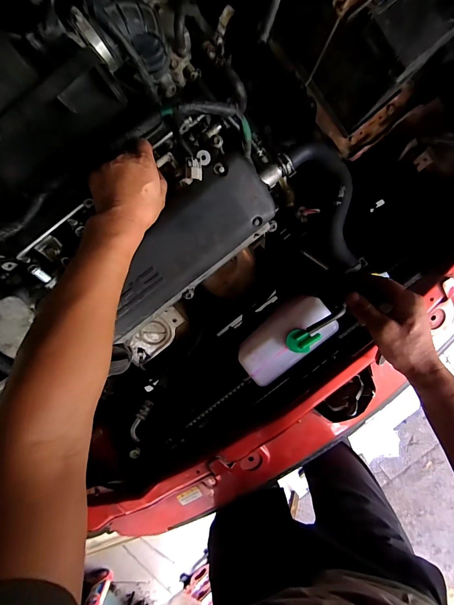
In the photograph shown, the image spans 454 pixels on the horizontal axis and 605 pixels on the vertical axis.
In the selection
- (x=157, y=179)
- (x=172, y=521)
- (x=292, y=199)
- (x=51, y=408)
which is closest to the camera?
(x=51, y=408)

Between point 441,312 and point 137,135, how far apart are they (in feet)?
1.82

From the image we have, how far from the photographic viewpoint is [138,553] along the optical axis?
1.42m

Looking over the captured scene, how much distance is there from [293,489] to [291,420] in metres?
1.09

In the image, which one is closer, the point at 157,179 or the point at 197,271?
the point at 157,179

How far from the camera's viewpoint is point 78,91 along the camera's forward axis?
0.42m

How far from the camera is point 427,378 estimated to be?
1.073 ft

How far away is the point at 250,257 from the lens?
658 millimetres

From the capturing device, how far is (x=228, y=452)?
52.1cm

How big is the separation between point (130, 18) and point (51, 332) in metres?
0.40

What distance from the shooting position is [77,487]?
261mm

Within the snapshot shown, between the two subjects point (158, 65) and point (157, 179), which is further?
point (158, 65)

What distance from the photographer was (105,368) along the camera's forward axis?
32.3 cm

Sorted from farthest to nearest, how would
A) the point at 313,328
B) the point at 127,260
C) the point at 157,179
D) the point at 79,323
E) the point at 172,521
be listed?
the point at 172,521 → the point at 313,328 → the point at 157,179 → the point at 127,260 → the point at 79,323

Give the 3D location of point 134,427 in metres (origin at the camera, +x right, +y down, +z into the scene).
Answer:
(-0.174, 0.237, 0.604)

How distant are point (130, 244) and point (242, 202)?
0.18m

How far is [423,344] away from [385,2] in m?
0.42

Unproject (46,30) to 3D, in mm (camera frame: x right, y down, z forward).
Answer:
(-193, -294, 354)

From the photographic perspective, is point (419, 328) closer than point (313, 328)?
Yes

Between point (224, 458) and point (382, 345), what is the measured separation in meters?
0.33

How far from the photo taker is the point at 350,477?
2.031 feet

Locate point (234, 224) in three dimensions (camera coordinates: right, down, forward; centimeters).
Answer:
(1.2, -11.9, 47.1)

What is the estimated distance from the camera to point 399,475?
1419mm
